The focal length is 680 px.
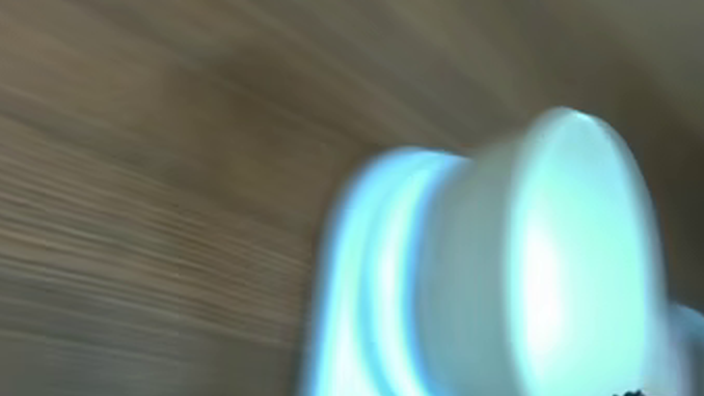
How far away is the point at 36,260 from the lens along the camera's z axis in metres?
0.219

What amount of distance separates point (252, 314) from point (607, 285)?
202mm

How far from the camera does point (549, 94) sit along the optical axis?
0.543 m

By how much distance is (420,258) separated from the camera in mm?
295

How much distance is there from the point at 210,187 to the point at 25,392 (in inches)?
4.14

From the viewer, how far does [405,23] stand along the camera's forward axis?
1.309 ft

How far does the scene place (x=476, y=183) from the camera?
0.291 meters

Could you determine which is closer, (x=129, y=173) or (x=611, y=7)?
(x=129, y=173)

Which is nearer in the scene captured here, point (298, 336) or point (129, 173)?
point (129, 173)

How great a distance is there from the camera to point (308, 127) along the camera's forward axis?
0.328 metres

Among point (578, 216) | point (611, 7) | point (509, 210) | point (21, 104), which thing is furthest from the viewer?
point (611, 7)

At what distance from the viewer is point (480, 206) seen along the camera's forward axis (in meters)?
0.277

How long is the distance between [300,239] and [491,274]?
0.096m

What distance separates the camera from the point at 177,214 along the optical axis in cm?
26.4

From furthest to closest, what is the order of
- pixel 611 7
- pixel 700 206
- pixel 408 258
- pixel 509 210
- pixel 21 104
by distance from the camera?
1. pixel 700 206
2. pixel 611 7
3. pixel 408 258
4. pixel 509 210
5. pixel 21 104

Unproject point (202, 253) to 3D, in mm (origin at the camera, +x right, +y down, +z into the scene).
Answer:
(-61, 23, 272)

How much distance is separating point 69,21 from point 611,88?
1.785ft

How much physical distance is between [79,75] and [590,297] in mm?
287

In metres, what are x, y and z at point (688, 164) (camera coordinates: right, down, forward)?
(0.404, -0.040, 0.832)

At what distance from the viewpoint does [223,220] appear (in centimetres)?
28.1

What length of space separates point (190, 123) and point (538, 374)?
0.760 ft

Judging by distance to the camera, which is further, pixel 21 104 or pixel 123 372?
pixel 123 372

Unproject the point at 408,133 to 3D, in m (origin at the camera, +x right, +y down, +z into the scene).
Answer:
(0.032, -0.037, 0.390)
